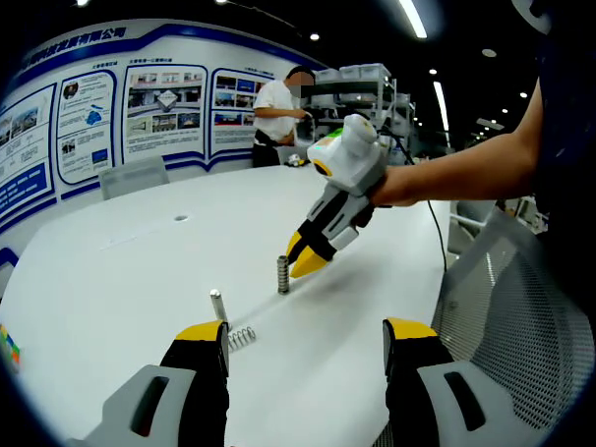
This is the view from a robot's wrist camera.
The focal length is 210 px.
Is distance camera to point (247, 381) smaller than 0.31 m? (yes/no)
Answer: Yes
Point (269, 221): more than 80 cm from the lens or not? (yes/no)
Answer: No
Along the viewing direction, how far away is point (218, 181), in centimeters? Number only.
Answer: 96.9
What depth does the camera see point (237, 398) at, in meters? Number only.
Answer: 0.135
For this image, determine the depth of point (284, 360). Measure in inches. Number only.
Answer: 7.2
